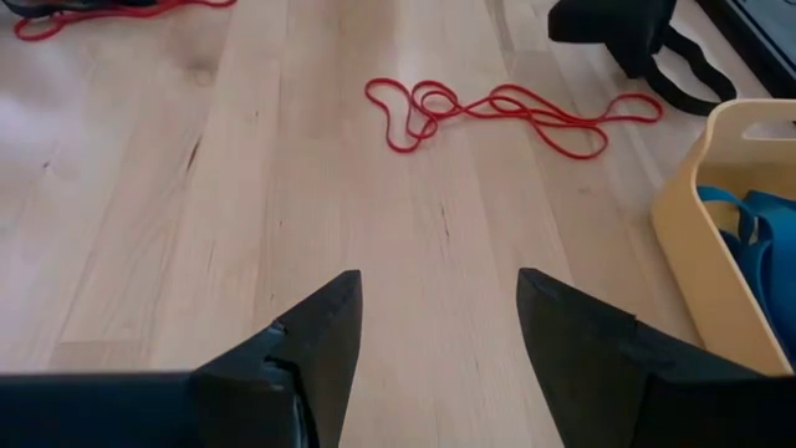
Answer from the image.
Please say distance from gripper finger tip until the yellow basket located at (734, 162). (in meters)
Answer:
0.261 m
